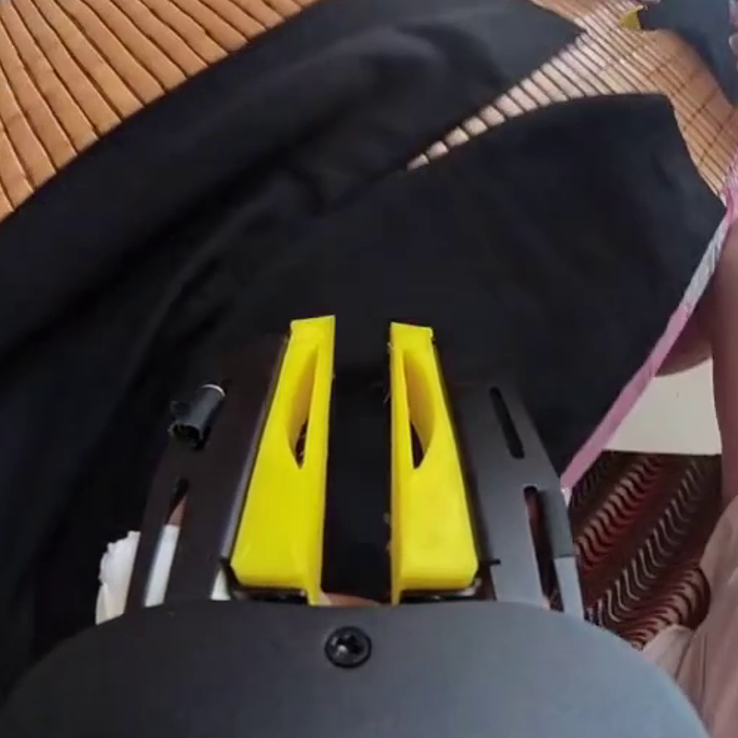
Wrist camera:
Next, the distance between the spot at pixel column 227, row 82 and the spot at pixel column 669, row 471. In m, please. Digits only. 0.695
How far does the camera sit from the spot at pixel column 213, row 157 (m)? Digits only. 0.302
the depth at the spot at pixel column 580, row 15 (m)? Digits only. 0.415
